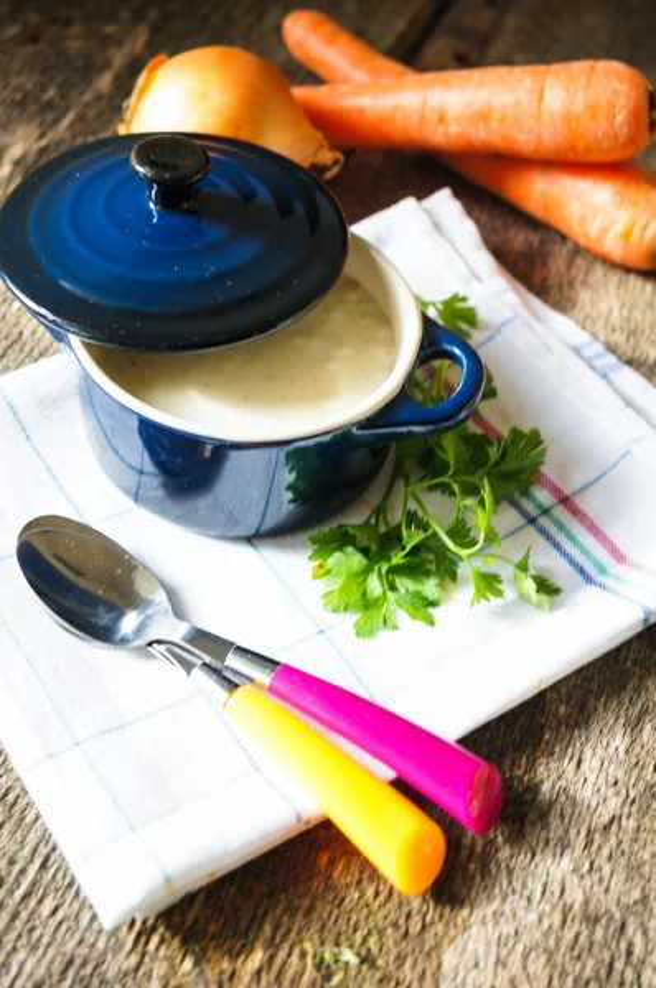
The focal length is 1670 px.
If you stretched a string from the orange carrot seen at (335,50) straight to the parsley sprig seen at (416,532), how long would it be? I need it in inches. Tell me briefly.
Straight line: 10.4 inches.

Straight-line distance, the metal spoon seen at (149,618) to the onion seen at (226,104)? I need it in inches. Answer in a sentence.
My estimate is 8.1 inches.

